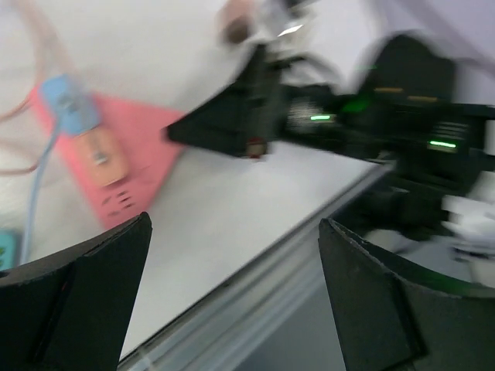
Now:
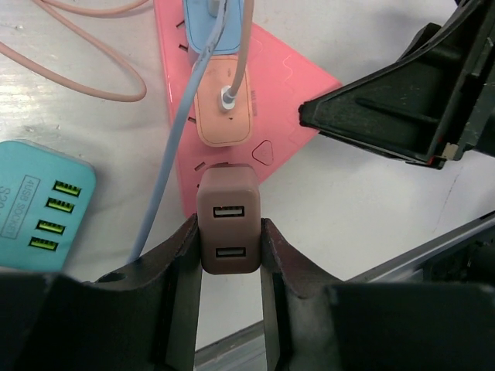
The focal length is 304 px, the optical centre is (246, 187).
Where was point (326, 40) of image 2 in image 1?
[178, 81]
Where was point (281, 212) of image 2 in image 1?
[182, 218]
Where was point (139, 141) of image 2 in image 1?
[47, 200]
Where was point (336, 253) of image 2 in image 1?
[242, 235]
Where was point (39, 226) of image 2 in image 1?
out of view
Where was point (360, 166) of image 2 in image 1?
[240, 164]
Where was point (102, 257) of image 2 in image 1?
hidden
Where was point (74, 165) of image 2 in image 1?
out of view
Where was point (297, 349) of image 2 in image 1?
on the gripper
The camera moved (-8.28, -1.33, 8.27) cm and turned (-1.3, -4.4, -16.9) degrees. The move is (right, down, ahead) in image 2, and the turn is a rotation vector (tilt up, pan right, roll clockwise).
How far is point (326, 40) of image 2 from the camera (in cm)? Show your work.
Same point in image 1: (178, 81)
Lens distortion: small
Without the rotation = (178, 81) rotated by (1.3, 4.4, 16.9) degrees = (236, 63)
Shift in x = 236 − 326 = -90 px
Pixels from centre = 236 − 246 = -10 px
Depth = (focal length × move right − pixels from centre × move ahead) ÷ shift = (304 × (-8.28) − (-10) × 8.27) ÷ (-90) = (-2517.12 − (-82.7)) ÷ (-90) = -2434.42 ÷ (-90) = 27.0 cm
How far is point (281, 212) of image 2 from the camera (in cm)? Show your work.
Same point in image 1: (182, 218)
Lens distortion: small
Without the rotation = (182, 218) rotated by (1.3, 4.4, 16.9) degrees = (201, 195)
Shift in x = 201 − 281 = -80 px
Pixels from centre = 201 − 246 = -45 px
Depth = (focal length × move right − pixels from centre × move ahead) ÷ shift = (304 × (-8.28) − (-45) × 8.27) ÷ (-80) = (-2517.12 − (-372.15)) ÷ (-80) = -2144.97 ÷ (-80) = 26.8 cm
